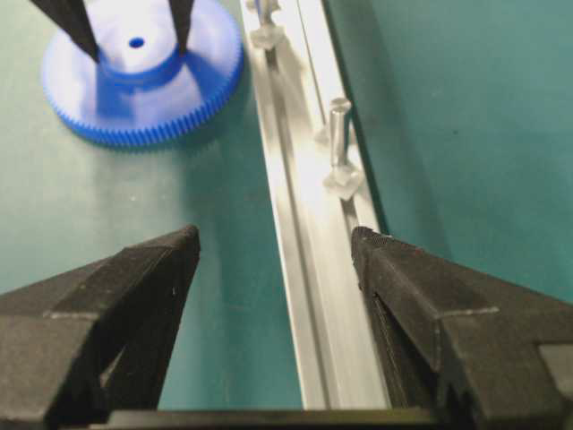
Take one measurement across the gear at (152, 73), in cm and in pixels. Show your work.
Actual span: about 15.3 cm
Opposite edges: (42, 73), (239, 73)
Apparent span = 239 - 42 = 197 px
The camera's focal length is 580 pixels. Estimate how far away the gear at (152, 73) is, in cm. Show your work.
Depth = focal length * actual span / apparent span = 580 * 15.3 / 197 = 45.0 cm
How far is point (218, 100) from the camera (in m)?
0.41
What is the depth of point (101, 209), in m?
0.39
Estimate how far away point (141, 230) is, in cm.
37.6
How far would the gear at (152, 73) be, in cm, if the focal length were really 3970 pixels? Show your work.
Depth = focal length * actual span / apparent span = 3970 * 15.3 / 197 = 308.3 cm
